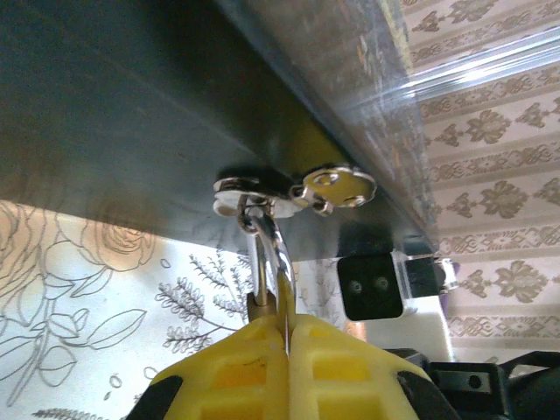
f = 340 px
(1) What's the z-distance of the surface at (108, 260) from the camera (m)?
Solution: Around 0.107 m
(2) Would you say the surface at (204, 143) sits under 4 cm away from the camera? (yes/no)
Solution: No
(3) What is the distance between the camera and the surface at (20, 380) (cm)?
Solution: Around 8.2 cm
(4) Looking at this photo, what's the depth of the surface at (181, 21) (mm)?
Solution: Around 38 mm
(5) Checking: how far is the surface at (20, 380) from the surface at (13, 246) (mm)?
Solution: Around 33 mm
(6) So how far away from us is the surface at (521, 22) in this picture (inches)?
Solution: Around 22.2 in
